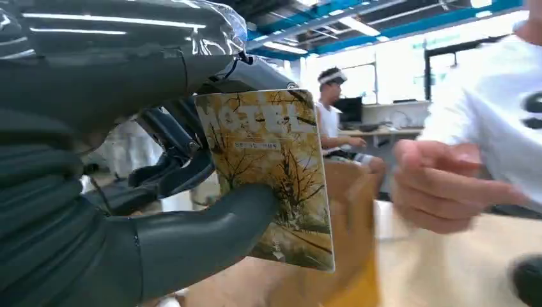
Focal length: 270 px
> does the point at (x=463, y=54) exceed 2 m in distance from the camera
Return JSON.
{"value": true}
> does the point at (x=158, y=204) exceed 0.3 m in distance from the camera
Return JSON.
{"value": true}
